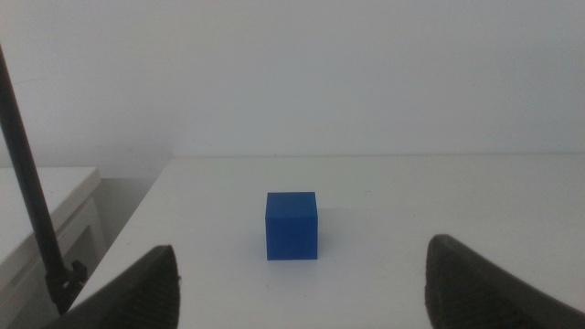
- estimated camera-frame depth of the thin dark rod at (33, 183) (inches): 17
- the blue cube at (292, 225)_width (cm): 5
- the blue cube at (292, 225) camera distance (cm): 40
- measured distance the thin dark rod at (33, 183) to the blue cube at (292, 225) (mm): 270
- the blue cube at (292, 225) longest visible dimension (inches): 3
